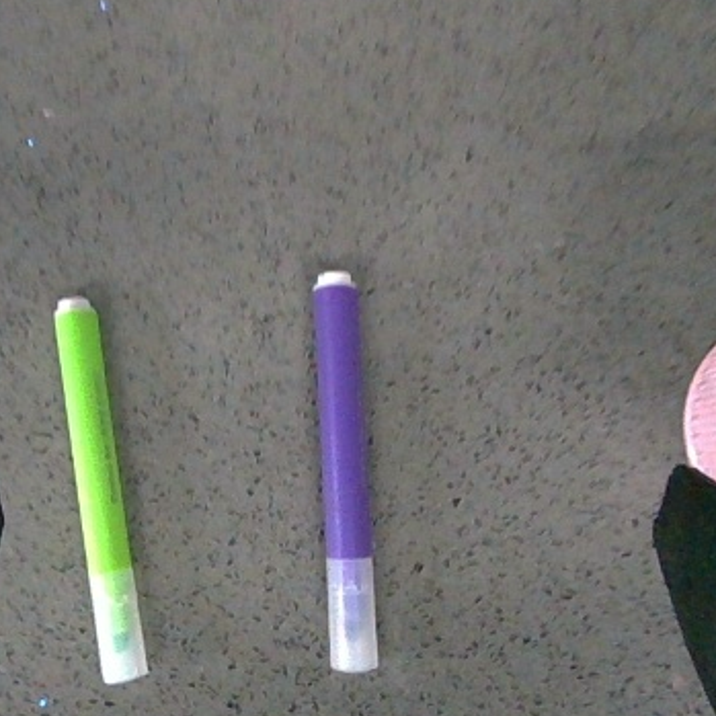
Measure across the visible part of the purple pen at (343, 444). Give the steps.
Physical size ≈ 13.2 cm
Endpoints: (335, 271), (354, 671)
Size in pixels = √((354 − 335)² + (671 − 271)²) = 400 px
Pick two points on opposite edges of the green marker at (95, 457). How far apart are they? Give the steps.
Physical size ≈ 13.0 cm
Endpoints: (73, 297), (126, 679)
Size in pixels = √((126 − 73)² + (679 − 297)²) = 386 px
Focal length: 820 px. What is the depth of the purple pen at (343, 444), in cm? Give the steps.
Distance = focal length × physical size / size in pixels = 820 × 13.2 / 400 = 27.1 cm
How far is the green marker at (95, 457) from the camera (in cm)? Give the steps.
Distance = focal length × physical size / size in pixels = 820 × 13.0 / 386 = 27.6 cm
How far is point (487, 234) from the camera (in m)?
0.29
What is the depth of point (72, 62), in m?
0.32
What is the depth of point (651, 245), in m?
0.28
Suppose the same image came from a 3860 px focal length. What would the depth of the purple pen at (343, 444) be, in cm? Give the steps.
Distance = focal length × physical size / size in pixels = 3860 × 13.2 / 400 = 127.4 cm
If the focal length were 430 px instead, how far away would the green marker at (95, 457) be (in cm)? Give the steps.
Distance = focal length × physical size / size in pixels = 430 × 13.0 / 386 = 14.5 cm
